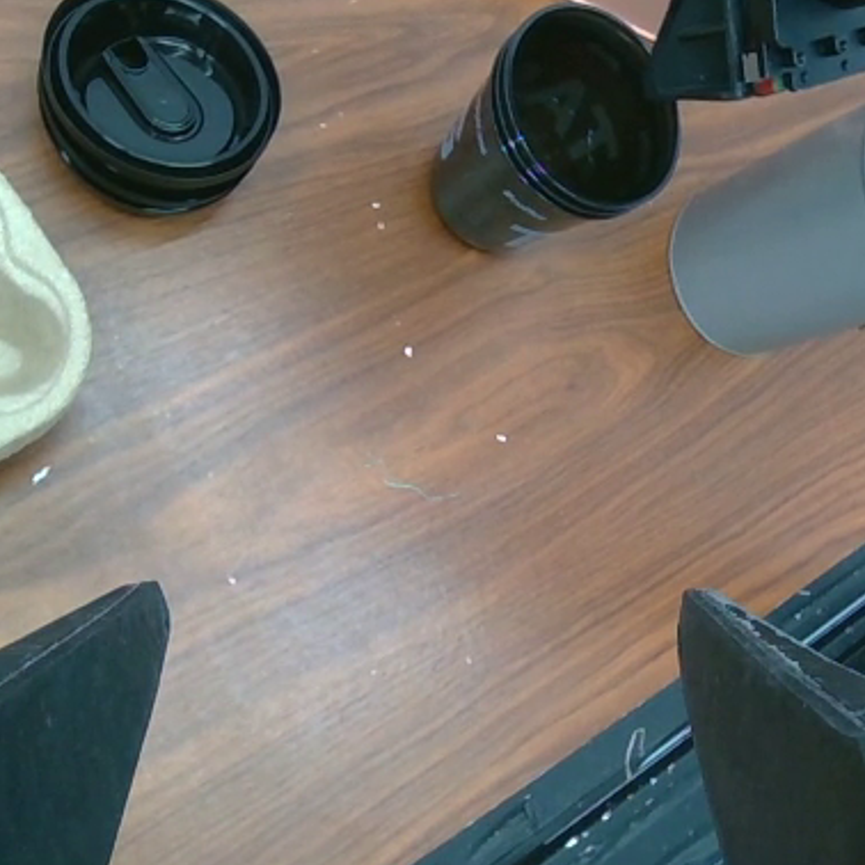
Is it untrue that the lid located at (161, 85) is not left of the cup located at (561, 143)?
Yes.

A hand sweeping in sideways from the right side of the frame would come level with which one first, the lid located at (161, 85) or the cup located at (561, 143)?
The cup.

